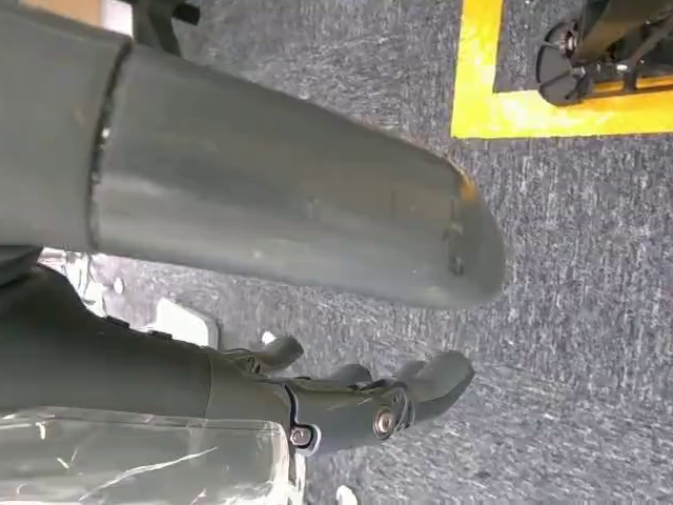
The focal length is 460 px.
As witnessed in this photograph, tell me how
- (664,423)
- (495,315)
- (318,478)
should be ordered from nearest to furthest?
(664,423)
(495,315)
(318,478)

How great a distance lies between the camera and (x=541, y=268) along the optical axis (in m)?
0.59

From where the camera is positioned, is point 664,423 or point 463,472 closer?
point 664,423

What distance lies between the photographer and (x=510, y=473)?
2.036 feet

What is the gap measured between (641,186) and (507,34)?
27.2 cm

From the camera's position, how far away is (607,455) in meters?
0.54

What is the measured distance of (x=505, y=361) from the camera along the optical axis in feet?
2.05

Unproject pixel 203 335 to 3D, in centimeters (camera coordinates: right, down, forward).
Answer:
(-34.3, 21.4, 118.3)

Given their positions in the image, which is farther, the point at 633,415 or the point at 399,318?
the point at 399,318

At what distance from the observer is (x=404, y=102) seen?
73.2 cm

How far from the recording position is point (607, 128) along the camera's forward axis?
527 millimetres

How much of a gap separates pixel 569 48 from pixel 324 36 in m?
0.48

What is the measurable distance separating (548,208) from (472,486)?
418mm

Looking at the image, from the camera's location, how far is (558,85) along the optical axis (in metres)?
0.55

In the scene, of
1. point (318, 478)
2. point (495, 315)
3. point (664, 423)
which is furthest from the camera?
point (318, 478)

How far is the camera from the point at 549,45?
556 mm

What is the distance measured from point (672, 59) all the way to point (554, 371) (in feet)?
1.25

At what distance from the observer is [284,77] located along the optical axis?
0.93m

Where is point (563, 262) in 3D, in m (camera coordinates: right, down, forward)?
(0.288, 0.013, 0.567)

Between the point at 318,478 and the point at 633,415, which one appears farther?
the point at 318,478

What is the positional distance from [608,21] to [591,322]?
342 mm

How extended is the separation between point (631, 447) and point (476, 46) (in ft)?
1.82

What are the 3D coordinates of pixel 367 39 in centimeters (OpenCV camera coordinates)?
(5.4, -36.4, 77.6)
